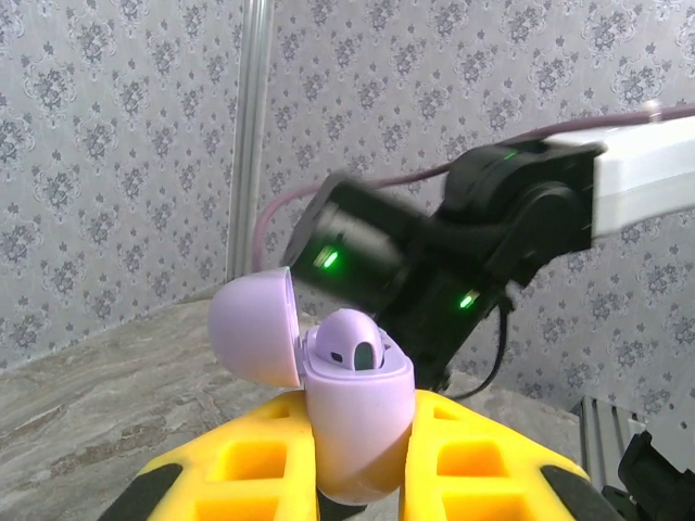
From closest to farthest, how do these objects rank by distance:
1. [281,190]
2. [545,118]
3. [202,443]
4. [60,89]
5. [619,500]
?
1. [202,443]
2. [619,500]
3. [60,89]
4. [545,118]
5. [281,190]

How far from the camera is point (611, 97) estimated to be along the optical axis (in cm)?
61.2

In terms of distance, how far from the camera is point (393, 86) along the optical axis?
0.740 metres

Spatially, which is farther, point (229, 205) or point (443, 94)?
point (229, 205)

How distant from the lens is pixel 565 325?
70.6cm

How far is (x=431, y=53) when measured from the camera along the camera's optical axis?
0.702 meters

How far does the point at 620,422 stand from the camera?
0.660 metres

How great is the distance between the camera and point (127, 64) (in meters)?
0.620

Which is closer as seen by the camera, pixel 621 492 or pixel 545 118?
pixel 621 492

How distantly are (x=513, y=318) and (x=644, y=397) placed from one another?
0.234 metres

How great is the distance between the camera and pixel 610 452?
592 mm

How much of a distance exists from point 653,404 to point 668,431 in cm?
37.3

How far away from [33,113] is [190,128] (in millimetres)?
258

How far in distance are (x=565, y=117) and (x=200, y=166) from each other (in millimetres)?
632

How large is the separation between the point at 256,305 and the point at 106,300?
732mm

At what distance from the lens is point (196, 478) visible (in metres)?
0.060

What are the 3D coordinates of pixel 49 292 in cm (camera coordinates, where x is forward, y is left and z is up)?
(60.4, 43.5, -4.5)

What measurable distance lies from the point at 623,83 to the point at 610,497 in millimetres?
552

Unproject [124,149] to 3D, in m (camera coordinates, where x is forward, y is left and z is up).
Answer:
(0.652, 0.352, 0.173)

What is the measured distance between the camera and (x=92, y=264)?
65.5 cm

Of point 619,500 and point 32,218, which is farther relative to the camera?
point 32,218

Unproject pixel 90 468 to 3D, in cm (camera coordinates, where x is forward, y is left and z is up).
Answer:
(44.1, 27.4, -21.7)

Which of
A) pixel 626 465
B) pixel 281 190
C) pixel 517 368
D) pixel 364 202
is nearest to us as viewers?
pixel 364 202
